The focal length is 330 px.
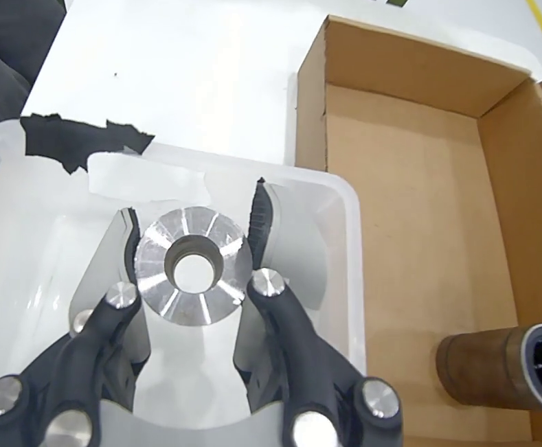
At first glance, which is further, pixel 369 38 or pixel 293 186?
pixel 369 38

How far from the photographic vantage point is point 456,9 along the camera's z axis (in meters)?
1.724

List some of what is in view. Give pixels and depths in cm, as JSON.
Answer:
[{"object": "open brown cardboard box", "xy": [396, 136], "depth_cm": 34.1}, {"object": "brown metal sleeve", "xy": [492, 366], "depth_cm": 22.7}]

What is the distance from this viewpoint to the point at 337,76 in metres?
0.334

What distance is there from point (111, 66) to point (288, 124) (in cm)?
17.8

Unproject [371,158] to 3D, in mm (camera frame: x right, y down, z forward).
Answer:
(92, -61, 323)

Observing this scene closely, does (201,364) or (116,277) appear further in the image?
(201,364)

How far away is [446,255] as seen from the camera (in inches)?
12.17

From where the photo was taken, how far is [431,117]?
0.364 meters

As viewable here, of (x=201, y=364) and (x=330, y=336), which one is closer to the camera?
(x=330, y=336)

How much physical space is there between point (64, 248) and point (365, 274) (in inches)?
9.18

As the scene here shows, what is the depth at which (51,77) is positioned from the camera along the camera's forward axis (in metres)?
0.259

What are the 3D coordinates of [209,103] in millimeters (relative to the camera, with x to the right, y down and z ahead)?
(-59, -113, 300)

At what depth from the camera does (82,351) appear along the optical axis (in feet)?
0.221

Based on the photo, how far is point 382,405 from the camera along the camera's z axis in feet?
0.245

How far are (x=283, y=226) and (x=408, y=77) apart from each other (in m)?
0.298

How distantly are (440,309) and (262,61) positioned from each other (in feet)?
0.922

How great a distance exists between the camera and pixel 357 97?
1.134 ft
